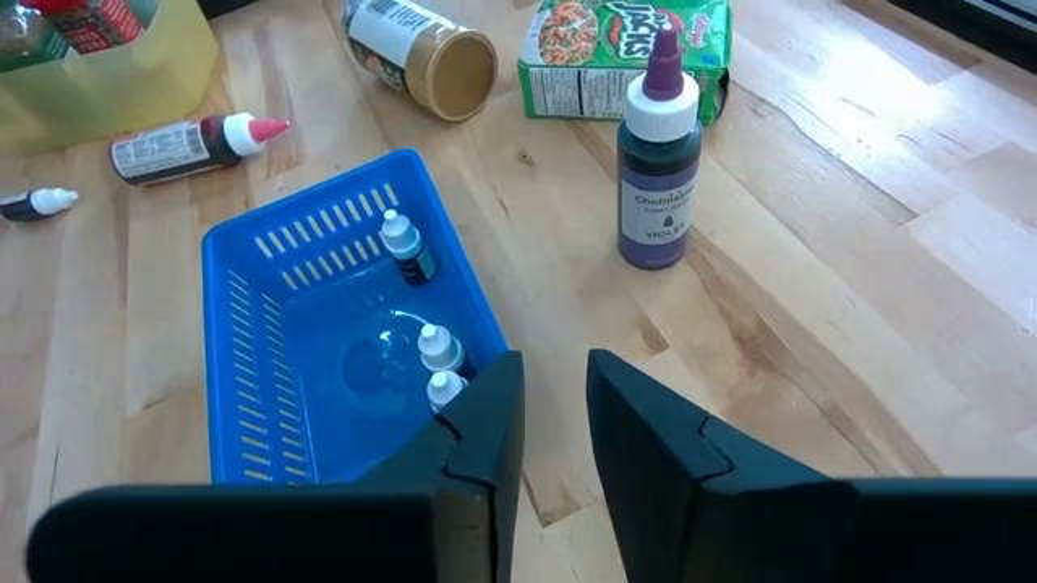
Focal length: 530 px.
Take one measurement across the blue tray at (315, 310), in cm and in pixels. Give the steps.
Physical size ≈ 11.3 cm
Opposite edges: (207, 384), (474, 274)
Size in the image = √((474 - 207)² + (384 - 274)²) = 289 px
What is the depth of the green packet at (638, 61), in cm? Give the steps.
Physical size ≈ 12.0 cm
Opposite edges: (519, 61), (728, 61)
Size in the image = 728 - 519 = 209 px
Depth = focal length × physical size / size in the image = 530 × 12.0 / 209 = 30.4 cm
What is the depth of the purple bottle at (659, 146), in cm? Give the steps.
Physical size ≈ 3.3 cm
Opposite edges: (618, 146), (700, 146)
Size in the image = 700 - 618 = 82 px
Depth = focal length × physical size / size in the image = 530 × 3.3 / 82 = 21.3 cm
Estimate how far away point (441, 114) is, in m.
0.35
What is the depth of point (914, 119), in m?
0.29
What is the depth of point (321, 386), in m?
0.26
